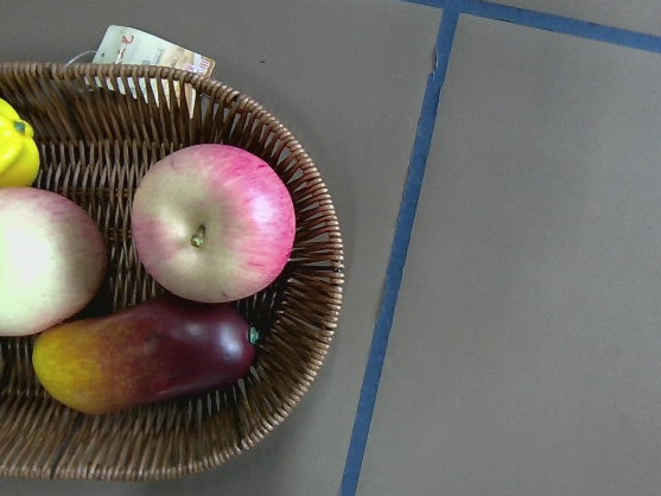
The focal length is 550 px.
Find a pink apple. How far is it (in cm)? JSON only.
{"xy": [211, 209], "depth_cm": 26.2}
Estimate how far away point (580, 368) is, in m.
0.34
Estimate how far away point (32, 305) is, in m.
0.28
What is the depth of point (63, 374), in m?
0.29
